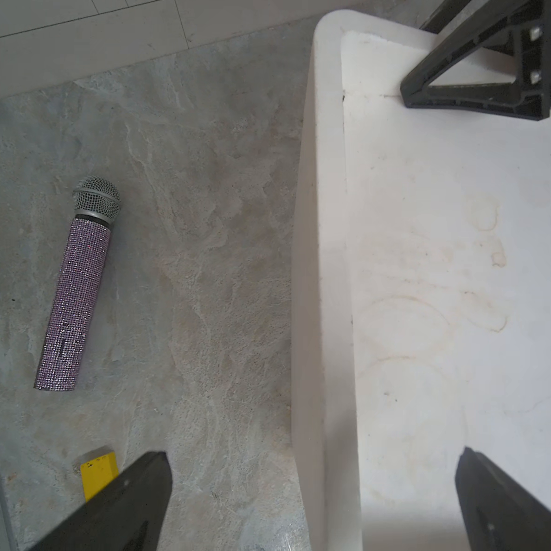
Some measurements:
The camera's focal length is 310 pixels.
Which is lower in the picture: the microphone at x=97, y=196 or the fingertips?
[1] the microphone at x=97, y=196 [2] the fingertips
2

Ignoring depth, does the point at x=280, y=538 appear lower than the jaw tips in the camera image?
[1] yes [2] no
1

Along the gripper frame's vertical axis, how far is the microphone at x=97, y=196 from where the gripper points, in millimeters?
12 mm up

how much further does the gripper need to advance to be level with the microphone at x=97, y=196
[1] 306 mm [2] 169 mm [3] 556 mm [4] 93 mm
1

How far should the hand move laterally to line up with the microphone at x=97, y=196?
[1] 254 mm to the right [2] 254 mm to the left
2

